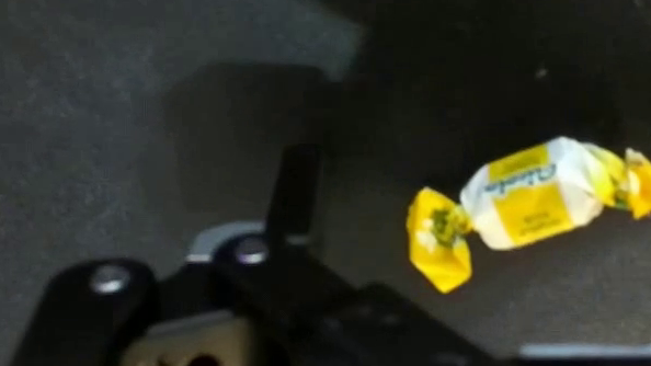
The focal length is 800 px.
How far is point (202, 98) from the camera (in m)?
0.165
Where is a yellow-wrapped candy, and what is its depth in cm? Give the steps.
Pixel: (541, 191)
Endpoints: (408, 250), (647, 159)
Size in pixels = √((647 - 408)² + (250 - 159)²) = 256 px
Physical size ≈ 5.1 cm
Distance = focal length × physical size / size in pixels = 800 × 5.1 / 256 = 15.9 cm
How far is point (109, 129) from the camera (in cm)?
16.7
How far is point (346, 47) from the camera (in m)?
0.161
